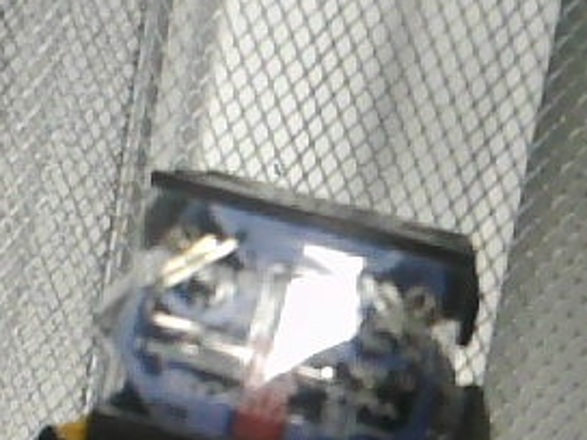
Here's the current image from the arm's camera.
- Estimate the camera's range to point (292,354).
- Approximately 10.6 cm.
- I'd like to know the distance between point (292,354) and point (5,324).
- About 21.0 cm apart.
- depth check: point (195,197) vs point (137,121), which is farther
- Point (137,121) is deeper.
- i need the depth for point (5,324)
- About 29.9 cm.
